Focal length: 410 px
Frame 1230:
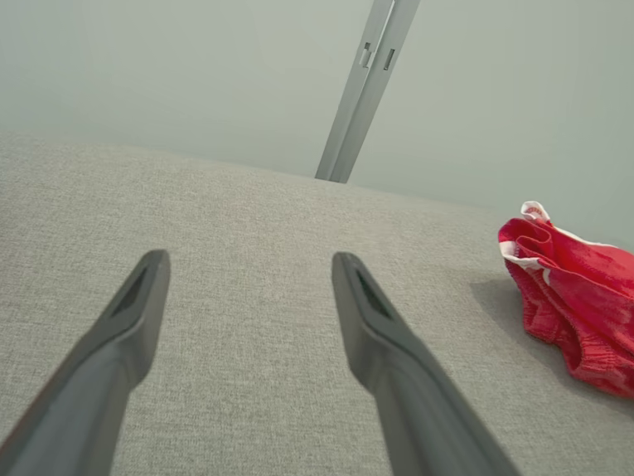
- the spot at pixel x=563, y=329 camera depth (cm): 32.0
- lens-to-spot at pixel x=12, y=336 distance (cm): 18.1
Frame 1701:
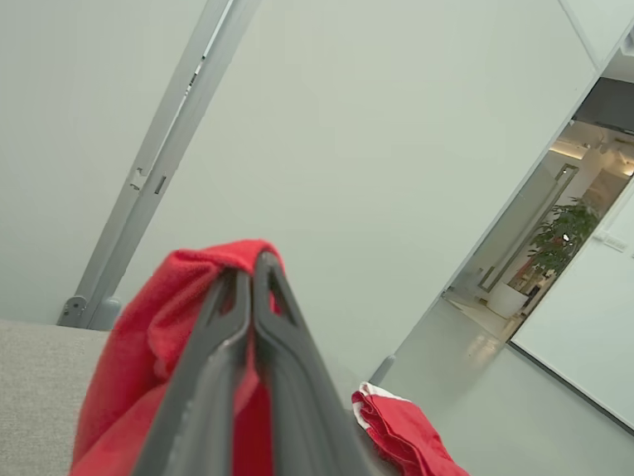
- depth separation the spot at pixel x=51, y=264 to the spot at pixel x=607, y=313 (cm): 329.6
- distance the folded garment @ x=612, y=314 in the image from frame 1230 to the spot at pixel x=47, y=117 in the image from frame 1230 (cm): 78.5
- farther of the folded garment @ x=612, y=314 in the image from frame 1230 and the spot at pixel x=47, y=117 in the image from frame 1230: spot at pixel x=47, y=117 in the image from frame 1230
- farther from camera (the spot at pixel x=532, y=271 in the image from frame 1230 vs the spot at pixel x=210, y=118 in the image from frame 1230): spot at pixel x=210, y=118 in the image from frame 1230
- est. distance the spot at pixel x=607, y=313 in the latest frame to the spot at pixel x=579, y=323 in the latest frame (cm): 21.5
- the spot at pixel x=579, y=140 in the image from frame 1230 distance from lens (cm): 91.0
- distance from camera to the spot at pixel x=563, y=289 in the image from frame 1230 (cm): 30.5
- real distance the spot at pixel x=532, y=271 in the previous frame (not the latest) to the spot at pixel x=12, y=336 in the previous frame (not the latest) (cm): 33.7
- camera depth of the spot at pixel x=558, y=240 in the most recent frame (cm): 456.0
